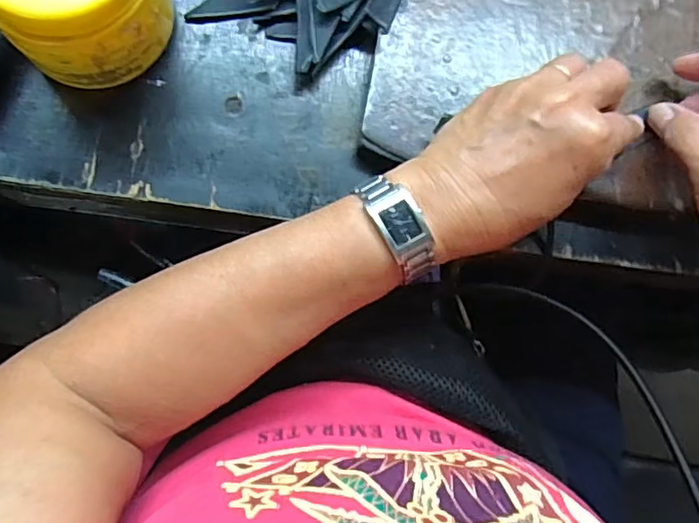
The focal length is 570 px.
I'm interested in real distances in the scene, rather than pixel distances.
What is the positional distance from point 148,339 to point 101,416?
1.59 inches

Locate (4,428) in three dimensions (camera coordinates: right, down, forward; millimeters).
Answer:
(-141, 68, 219)

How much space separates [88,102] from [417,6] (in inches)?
8.31

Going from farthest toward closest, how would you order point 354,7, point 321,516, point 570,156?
point 354,7, point 570,156, point 321,516

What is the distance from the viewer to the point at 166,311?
26.1 centimetres

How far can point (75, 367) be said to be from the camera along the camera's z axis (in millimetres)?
247

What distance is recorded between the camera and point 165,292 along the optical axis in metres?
0.266

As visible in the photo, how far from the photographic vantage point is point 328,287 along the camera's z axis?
28.0 cm

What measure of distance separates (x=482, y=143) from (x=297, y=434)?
0.175m

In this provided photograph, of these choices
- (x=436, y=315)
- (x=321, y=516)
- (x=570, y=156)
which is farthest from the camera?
(x=436, y=315)

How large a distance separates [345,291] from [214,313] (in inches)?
2.57

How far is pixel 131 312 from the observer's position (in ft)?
0.858

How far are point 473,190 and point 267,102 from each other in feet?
0.472

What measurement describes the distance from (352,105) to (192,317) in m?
0.172

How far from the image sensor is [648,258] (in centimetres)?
36.8

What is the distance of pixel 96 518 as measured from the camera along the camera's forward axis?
0.213m

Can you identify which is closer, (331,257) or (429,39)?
(331,257)

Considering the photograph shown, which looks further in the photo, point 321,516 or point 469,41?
point 469,41

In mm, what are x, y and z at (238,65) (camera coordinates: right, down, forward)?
(-71, -125, 344)

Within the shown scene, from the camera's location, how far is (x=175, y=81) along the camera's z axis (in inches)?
13.33

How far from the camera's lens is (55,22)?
24.7cm

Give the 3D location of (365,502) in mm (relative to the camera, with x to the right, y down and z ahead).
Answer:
(4, 90, 220)

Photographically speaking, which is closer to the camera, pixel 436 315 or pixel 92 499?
pixel 92 499
